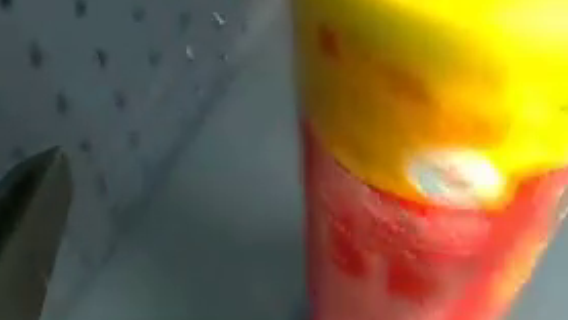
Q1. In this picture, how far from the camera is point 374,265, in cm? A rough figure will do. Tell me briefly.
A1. From the lens, point 374,265 is about 16cm away.

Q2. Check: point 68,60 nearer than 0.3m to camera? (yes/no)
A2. yes

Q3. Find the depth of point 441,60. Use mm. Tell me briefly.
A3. The camera sees point 441,60 at a depth of 100mm.

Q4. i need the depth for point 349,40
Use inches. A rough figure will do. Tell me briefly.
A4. The range from the camera to point 349,40 is 4in.

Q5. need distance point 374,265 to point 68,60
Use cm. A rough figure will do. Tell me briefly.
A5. The distance of point 374,265 from point 68,60 is about 15cm.

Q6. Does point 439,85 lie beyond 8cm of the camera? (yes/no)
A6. yes

